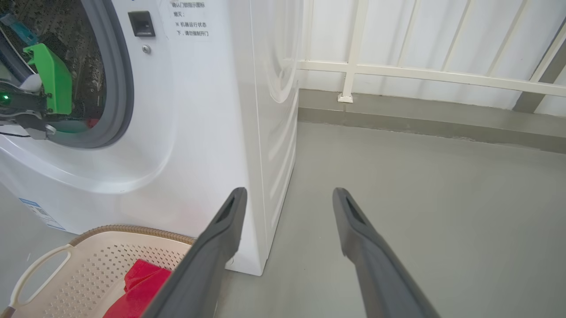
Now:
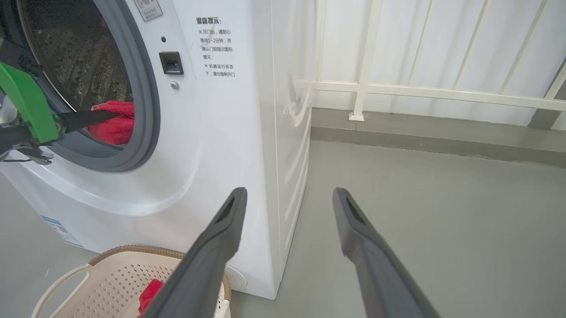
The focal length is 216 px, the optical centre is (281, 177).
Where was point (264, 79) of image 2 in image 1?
[241, 41]
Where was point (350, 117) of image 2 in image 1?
[339, 99]
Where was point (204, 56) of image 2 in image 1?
[175, 13]
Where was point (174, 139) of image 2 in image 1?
[149, 110]
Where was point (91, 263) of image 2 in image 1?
[72, 243]
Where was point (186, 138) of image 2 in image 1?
[162, 108]
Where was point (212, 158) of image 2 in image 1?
[189, 129]
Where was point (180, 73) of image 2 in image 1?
[152, 35]
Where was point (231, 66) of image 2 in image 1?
[203, 24]
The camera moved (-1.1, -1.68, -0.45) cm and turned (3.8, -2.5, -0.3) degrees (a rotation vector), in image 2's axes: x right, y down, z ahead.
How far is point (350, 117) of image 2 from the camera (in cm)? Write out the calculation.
In image 1: (339, 99)
Lens distortion: small
With the camera's turn undone = (339, 99) rotated by (-3.8, 2.5, 0.3) degrees = (348, 114)
Disparity in y = 114 - 117 = -3 px, too small to triangulate
Estimated depth ≈ 109.3 cm
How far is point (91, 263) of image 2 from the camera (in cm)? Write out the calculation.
In image 1: (72, 243)
Lens distortion: too large to triangulate
Estimated depth ≈ 40.4 cm
